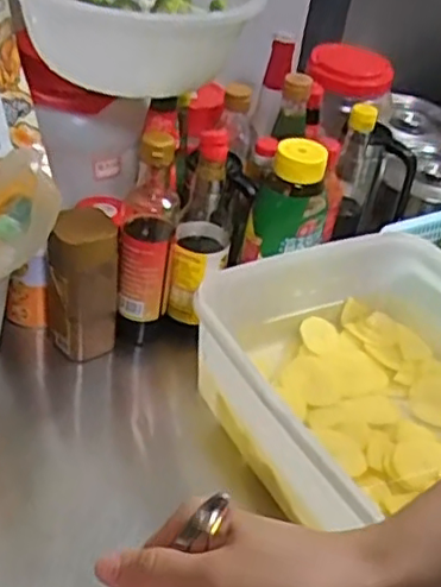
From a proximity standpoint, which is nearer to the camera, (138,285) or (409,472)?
(409,472)

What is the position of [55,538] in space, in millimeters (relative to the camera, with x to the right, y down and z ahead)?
(-213, 317, 914)

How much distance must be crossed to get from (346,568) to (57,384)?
2.178 feet

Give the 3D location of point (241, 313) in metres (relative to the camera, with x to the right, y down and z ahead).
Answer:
(0.024, 0.023, 0.844)

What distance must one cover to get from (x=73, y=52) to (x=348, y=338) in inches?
17.69

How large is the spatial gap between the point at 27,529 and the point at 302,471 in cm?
44.9

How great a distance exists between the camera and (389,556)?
0.279 metres

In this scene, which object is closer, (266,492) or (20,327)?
(266,492)

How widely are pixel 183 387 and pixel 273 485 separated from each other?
253 mm

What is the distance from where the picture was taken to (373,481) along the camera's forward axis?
2.349 ft

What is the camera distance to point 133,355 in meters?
0.915

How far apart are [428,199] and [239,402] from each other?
64.2 centimetres

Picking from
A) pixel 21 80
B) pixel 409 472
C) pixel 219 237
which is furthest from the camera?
pixel 219 237

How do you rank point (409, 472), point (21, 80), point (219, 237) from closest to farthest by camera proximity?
point (409, 472) < point (21, 80) < point (219, 237)

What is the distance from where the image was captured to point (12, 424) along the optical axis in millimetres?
894

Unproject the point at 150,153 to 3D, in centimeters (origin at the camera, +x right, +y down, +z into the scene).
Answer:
(-7.3, -14.3, 78.7)

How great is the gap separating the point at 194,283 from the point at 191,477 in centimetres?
26.1

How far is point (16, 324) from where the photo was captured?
2.994 feet

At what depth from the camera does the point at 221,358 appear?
724 mm

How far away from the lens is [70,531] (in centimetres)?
92.3

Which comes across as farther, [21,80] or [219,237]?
[219,237]

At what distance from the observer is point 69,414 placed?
90.8cm

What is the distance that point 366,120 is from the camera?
103.7 centimetres
